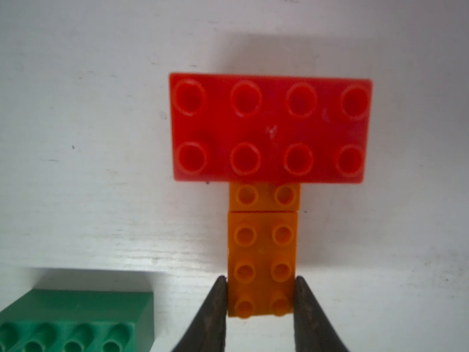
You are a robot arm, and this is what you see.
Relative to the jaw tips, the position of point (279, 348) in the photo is lower.
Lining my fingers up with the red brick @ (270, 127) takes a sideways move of 0.4cm right.
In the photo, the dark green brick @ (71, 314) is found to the left of the gripper.
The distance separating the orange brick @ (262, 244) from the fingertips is 2.5cm.
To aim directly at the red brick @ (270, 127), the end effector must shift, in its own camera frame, up.
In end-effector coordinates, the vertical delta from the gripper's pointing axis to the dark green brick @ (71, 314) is 0.9cm down.
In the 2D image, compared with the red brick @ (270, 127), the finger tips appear lower.
